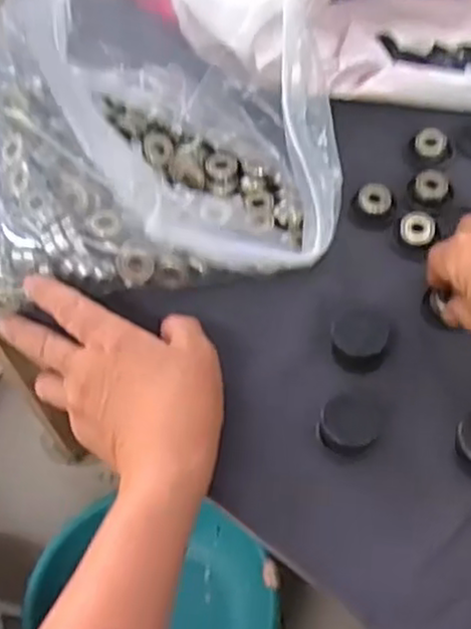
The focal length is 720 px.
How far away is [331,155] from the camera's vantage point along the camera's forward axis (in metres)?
0.42

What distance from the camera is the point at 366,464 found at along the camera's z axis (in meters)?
0.38

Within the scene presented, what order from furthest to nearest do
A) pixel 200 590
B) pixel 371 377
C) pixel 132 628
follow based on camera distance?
pixel 200 590 > pixel 371 377 > pixel 132 628

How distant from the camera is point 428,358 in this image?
0.42 m

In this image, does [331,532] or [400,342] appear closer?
[331,532]

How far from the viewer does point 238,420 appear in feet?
1.28

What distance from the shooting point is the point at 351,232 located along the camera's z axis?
478mm

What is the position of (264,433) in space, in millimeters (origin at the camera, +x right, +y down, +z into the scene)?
(16, 65, 389)

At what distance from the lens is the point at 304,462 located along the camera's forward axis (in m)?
0.38

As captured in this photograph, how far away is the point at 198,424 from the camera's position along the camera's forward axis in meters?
0.37

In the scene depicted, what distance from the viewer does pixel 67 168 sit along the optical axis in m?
0.47

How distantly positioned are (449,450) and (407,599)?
0.08 metres

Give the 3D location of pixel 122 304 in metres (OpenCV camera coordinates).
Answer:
(-0.070, -0.006, 0.450)

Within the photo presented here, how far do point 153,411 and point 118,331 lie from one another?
55 mm

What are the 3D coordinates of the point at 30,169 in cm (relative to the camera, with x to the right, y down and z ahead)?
(-12.6, -8.9, 46.0)

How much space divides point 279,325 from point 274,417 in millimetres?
64

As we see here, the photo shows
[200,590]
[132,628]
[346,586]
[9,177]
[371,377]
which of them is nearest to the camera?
[132,628]

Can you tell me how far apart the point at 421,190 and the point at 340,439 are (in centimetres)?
19.5

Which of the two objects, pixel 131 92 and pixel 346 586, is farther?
pixel 131 92

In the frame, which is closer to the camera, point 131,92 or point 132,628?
point 132,628

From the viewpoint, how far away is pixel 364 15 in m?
0.58

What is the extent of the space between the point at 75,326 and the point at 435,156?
276mm

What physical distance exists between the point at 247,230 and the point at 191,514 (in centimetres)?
18.4
